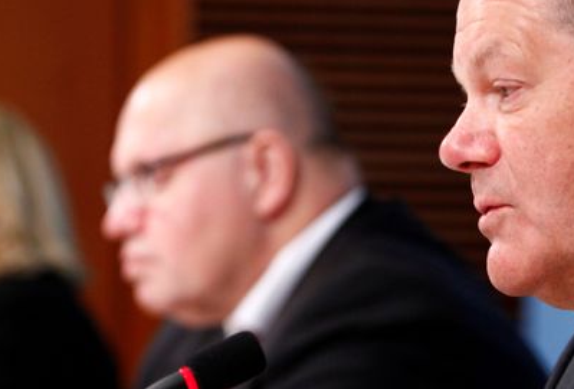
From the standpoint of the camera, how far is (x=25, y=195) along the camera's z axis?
982 cm

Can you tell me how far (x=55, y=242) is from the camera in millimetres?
9707

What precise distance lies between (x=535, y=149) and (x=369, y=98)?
7.12 meters

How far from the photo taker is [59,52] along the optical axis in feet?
39.7

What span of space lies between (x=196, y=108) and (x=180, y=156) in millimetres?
103

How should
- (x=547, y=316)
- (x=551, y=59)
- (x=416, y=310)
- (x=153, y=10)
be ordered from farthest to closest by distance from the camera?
1. (x=153, y=10)
2. (x=547, y=316)
3. (x=416, y=310)
4. (x=551, y=59)

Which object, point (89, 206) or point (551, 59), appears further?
point (89, 206)

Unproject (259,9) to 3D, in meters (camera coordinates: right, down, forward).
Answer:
(-0.08, -0.52, 10.21)

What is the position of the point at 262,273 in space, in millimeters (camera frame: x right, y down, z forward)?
(-44, 142, 6553)

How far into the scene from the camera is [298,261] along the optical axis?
641cm

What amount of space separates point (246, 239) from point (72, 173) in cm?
566

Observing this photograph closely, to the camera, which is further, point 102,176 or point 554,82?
point 102,176

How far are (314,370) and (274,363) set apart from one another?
0.12 metres

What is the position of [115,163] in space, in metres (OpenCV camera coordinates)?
(-0.33, -0.06, 6.96)

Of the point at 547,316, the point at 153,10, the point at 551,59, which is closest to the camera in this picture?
the point at 551,59

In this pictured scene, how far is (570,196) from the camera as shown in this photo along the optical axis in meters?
3.23

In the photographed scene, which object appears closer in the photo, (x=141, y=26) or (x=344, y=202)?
(x=344, y=202)

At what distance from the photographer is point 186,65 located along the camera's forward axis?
685 centimetres

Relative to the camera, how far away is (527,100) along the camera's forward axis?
10.7 feet

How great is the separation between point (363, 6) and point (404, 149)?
1.50 feet

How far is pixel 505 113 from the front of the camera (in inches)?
130

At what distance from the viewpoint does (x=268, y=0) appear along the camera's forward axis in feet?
33.4

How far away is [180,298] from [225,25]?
3.68 m
